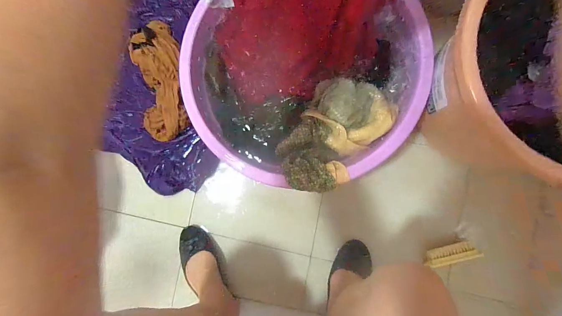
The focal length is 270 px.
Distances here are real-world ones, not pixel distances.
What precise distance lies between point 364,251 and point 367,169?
22.2 cm

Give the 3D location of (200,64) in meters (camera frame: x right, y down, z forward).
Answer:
(-0.146, -0.170, 0.498)

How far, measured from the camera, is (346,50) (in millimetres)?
466

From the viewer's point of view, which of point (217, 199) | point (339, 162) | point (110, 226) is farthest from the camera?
point (217, 199)

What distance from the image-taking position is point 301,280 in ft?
2.012

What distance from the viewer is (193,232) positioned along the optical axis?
2.018ft

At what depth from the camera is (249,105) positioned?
1.650 feet

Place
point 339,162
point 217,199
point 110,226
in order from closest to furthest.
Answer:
point 339,162
point 110,226
point 217,199

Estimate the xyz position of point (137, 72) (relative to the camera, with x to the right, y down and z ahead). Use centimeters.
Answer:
(-33.3, -19.9, 63.9)

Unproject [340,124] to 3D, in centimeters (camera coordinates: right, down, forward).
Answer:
(10.2, -5.9, 47.3)

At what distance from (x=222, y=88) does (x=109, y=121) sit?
12.46 inches

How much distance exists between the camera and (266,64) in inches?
19.49

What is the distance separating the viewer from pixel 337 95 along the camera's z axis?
0.477 m

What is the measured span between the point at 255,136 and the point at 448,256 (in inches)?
17.50

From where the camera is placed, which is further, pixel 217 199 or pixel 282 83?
pixel 217 199

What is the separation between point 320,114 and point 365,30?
0.156 metres

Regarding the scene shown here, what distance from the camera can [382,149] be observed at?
46.7 centimetres

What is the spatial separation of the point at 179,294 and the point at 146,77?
0.504 metres

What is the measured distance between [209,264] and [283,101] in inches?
15.26

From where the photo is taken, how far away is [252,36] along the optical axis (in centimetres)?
48.7

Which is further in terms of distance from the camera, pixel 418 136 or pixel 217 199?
pixel 217 199

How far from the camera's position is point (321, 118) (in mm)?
476

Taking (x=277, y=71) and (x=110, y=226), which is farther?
(x=110, y=226)
